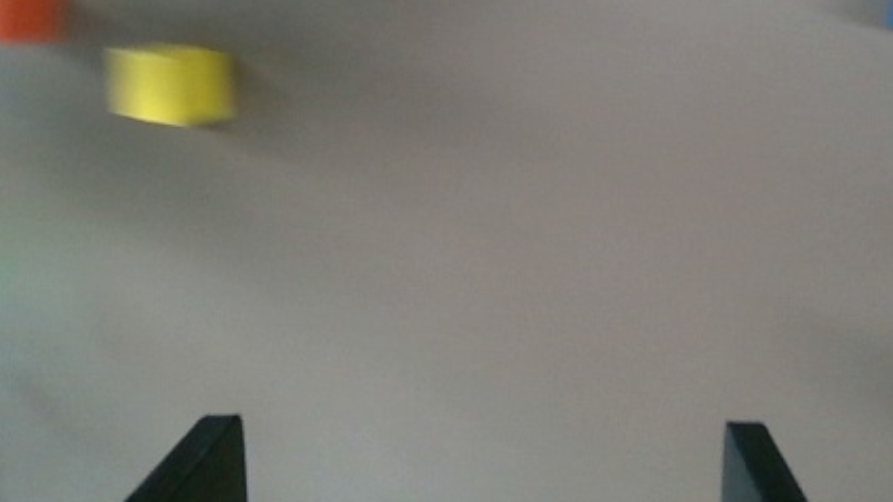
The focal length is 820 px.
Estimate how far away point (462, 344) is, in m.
0.588
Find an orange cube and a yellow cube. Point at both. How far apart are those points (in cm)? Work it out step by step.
Orange cube: at (5, 1), depth ~ 63.4 cm
Yellow cube: at (173, 81), depth ~ 58.2 cm
Offset across the image ~ 17.1 cm
Depth offset = 63.4 - 58.2 = 5.2 cm
Distance = sqrt(offset across the image**2 + depth offset**2) = sqrt(17.1**2 + 5.2**2) = 17.9 cm
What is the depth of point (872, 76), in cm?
44.3
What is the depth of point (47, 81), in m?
0.703
